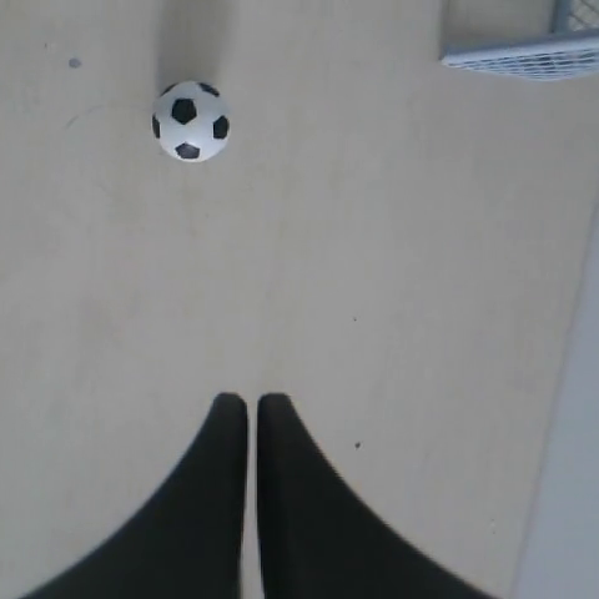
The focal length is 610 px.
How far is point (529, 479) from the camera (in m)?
0.463
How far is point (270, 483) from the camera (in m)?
0.092
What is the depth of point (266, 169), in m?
0.317
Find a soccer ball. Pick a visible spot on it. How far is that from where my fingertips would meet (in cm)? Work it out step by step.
Where the fingertips would meet: pixel (260, 437), depth: about 12.0 cm
Soccer ball: pixel (191, 112), depth: about 26.0 cm
Ahead = object depth - fingertip depth = 26.0 - 12.0 = 14.0 cm
Right of the fingertips: about -3.0 cm
Down from the fingertips: about -10.0 cm
Total distance = sqrt(ahead^2 + right^2 + down^2) = sqrt(14.0^2 + (-3.0)^2 + (-10.0)^2) = 17.5 cm
